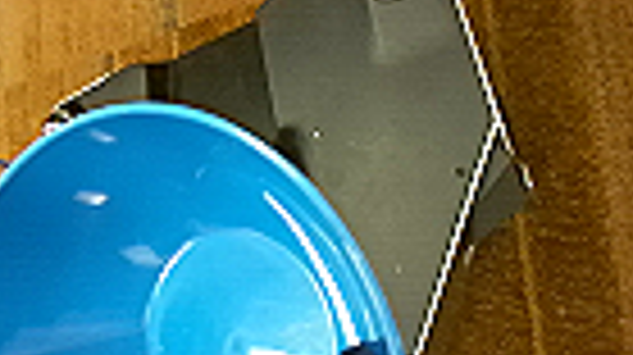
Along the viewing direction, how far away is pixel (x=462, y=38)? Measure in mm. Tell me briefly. Its depth is about 410 mm.
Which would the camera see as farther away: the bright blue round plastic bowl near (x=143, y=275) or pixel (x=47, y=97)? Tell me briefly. Pixel (x=47, y=97) is deeper.
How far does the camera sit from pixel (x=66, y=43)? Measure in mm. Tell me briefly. Its depth is about 1040 mm.
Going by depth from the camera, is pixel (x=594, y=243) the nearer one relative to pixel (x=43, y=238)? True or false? False
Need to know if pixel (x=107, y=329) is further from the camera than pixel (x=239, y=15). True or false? False
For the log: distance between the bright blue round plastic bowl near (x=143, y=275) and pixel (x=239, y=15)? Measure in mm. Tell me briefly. I'd say 765 mm.
